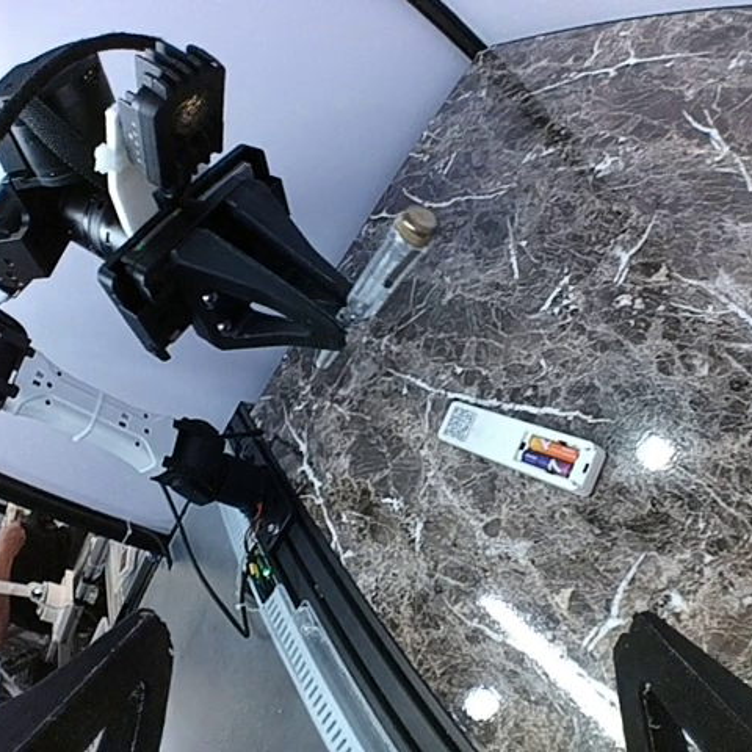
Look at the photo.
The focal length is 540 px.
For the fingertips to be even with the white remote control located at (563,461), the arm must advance 228 mm.
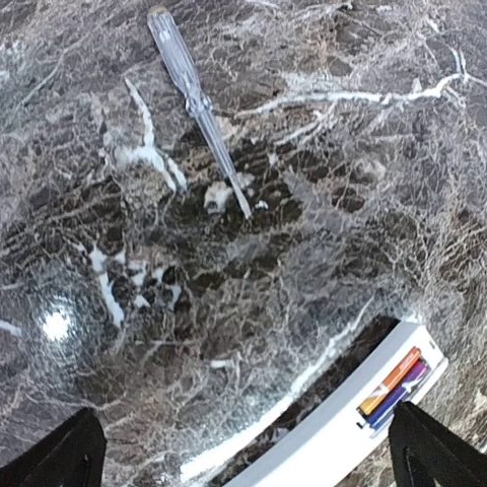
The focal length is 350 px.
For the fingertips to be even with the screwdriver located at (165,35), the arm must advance 133 mm.
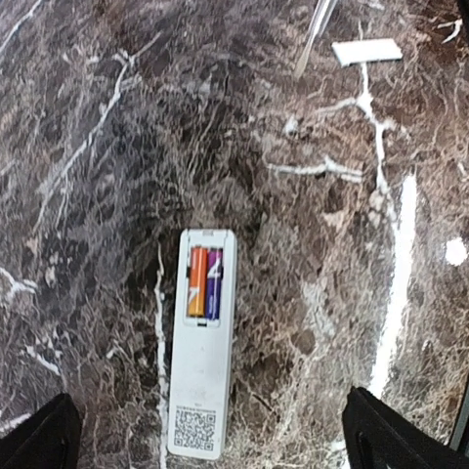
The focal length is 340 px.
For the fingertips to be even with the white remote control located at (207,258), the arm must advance 125 mm.
